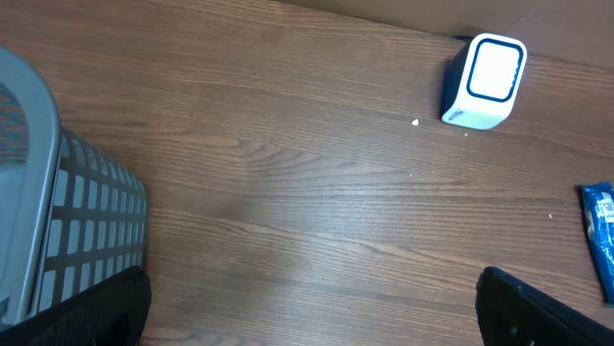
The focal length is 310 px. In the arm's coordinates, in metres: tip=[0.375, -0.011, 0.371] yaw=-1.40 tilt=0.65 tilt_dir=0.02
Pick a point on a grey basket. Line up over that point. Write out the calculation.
Grey basket: at (73, 197)
Going straight down, the gripper lands at: (278, 244)
Error right in the picture ~ -0.165 m
Error up in the picture ~ 0.042 m
Picture right, in the arm's axes = (cos(yaw), sin(yaw)) = (cos(-1.40), sin(-1.40)) = (0.170, -0.985)
Picture up, in the arm's axes = (-sin(yaw), cos(yaw)) = (0.985, 0.170)
Move = error right * picture right + error up * picture up = -0.165 * (0.170, -0.985) + 0.042 * (0.985, 0.170) = (0.013, 0.170) m
Target = tip + move = (0.375, -0.011) + (0.013, 0.170) = (0.388, 0.159) m
Distance to move = sqrt(0.013**2 + 0.170**2) = 0.170 m
Lined up before moving (within 0.02 m)? 0.170 >= 0.02, so no
